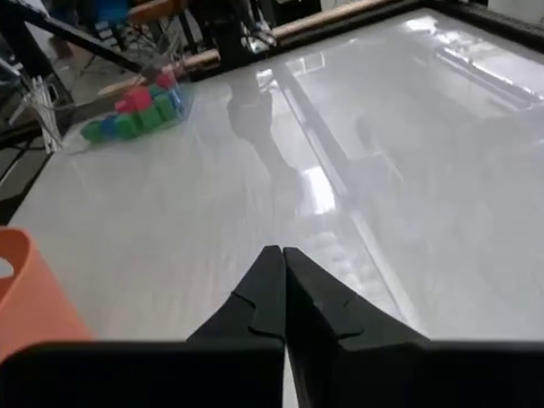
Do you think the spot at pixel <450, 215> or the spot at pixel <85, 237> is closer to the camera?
The spot at pixel <450, 215>

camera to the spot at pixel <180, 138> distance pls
Approx. 54.5cm

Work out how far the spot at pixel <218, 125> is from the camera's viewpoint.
Approx. 54.7cm

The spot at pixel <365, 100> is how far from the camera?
Approx. 49.2cm

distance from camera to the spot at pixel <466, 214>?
Approx. 30.9cm

